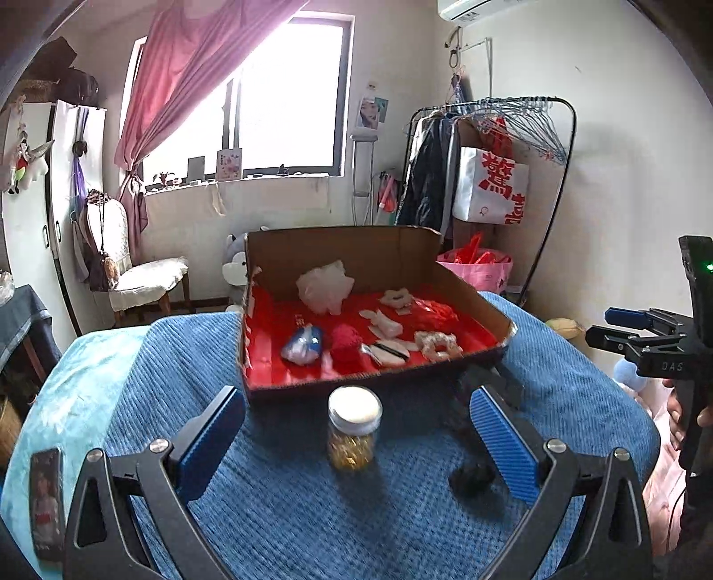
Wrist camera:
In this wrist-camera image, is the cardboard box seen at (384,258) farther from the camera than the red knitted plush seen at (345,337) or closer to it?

farther

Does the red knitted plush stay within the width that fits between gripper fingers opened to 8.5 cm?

yes

